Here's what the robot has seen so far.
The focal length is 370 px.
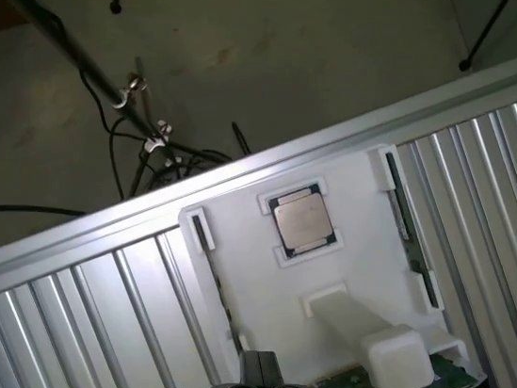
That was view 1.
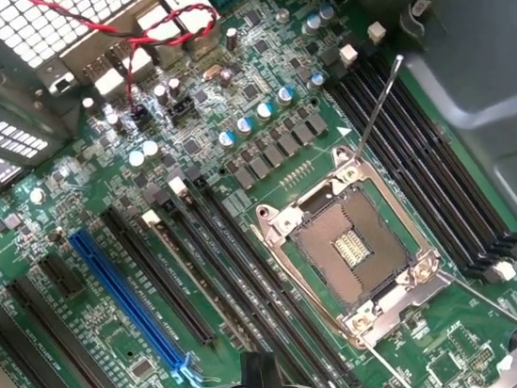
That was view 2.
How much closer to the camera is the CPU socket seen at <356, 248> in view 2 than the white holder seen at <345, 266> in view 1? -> 10.6 centimeters
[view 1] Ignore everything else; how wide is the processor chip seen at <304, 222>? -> about 4.4 centimeters
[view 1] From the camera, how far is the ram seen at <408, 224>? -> about 30.5 centimeters
